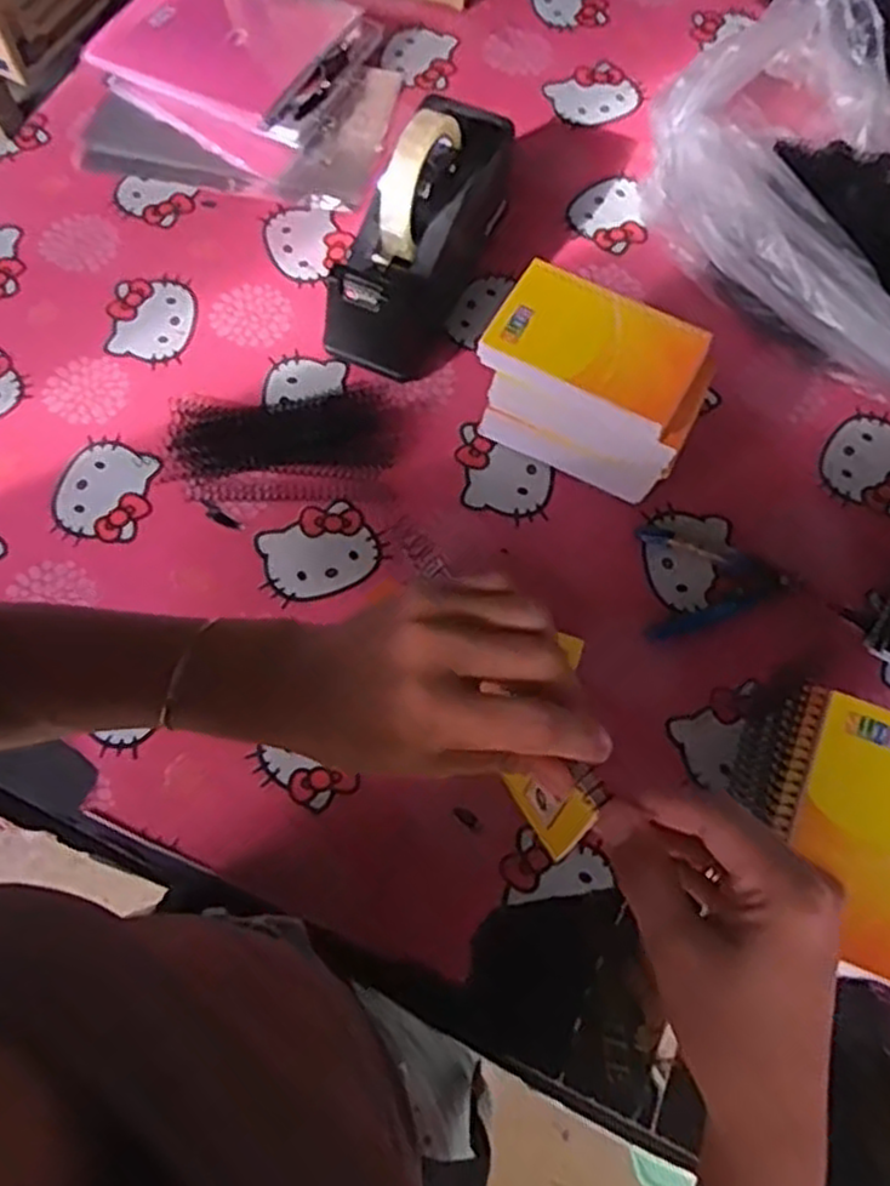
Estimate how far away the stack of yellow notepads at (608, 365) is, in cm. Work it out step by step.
Endpoints: (483, 334), (691, 430)
Real size ~ 16.0 cm
Size in pixels = sqrt((691 - 483)**2 + (430 - 334)**2) = 229 px
Focal length ~ 860 px
Distance from the camera = focal length * real size / size in pixels = 860 * 16.0 / 229 = 60.1 cm
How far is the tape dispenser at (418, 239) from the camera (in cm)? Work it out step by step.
Endpoints: (487, 111), (356, 366)
Real size ~ 21.7 cm
Size in pixels = sqrt((487 - 356)**2 + (366 - 111)**2) = 287 px
Distance from the camera = focal length * real size / size in pixels = 860 * 21.7 / 287 = 65.0 cm
